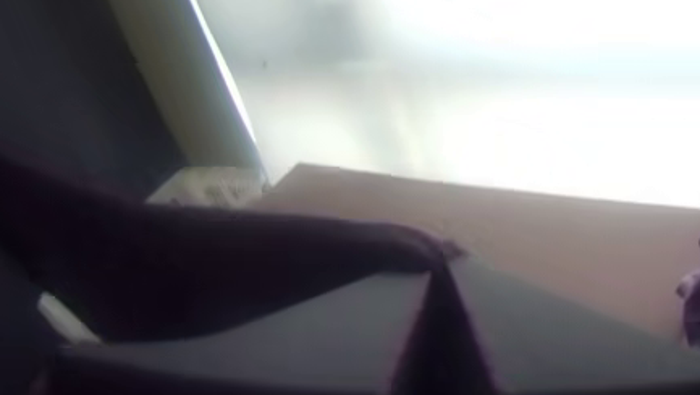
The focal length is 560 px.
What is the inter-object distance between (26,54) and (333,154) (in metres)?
1.135

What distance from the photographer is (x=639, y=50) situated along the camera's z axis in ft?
2.413

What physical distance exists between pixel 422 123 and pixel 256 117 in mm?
589

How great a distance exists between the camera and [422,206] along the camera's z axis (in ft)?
3.075

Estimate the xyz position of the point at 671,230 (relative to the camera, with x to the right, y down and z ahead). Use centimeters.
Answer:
(43.2, 5.6, 66.6)

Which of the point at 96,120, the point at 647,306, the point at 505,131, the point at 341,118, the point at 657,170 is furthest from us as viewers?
the point at 96,120

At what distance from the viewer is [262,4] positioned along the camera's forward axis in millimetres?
1241

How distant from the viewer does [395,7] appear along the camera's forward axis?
0.997 m

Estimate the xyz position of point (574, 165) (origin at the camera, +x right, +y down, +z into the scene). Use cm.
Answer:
(40.1, -5.2, 94.0)

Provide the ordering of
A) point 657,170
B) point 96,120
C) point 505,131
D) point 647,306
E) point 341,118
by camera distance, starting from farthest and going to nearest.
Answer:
1. point 96,120
2. point 341,118
3. point 505,131
4. point 657,170
5. point 647,306

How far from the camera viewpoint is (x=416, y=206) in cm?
94.5

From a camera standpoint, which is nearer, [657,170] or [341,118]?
[657,170]

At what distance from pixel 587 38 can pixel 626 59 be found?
0.232 feet

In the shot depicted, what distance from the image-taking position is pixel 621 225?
0.715m

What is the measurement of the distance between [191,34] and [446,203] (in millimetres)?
990

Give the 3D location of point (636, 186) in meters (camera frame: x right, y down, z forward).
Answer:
(0.495, -0.009, 0.879)

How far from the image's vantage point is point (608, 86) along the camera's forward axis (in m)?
0.805

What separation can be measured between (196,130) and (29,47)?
66.6 cm

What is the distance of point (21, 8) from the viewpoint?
5.119 feet

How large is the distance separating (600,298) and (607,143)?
34.3cm

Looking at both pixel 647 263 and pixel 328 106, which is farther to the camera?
pixel 328 106

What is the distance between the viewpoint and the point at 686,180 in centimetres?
80.3

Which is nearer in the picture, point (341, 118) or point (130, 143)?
point (341, 118)
